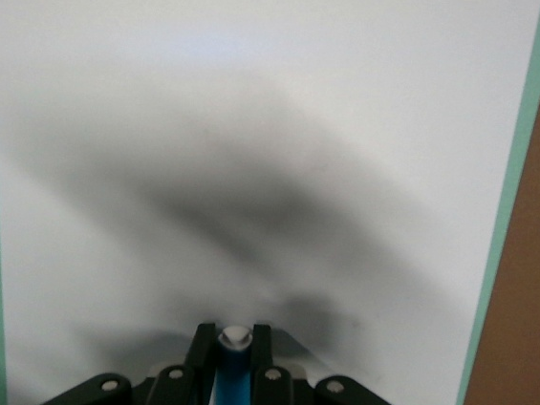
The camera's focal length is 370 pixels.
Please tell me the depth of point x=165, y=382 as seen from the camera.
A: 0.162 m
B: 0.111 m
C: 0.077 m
B: 0.111 m
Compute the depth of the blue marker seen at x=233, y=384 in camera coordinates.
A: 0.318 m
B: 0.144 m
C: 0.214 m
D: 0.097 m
B: 0.144 m
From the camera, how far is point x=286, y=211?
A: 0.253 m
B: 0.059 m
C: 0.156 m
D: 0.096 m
C: 0.156 m
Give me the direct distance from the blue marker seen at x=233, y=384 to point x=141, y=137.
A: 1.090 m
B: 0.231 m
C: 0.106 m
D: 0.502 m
C: 0.106 m
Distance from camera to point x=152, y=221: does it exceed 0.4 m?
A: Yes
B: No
B: No
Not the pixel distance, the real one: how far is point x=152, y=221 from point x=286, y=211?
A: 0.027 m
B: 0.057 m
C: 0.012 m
B: 0.057 m
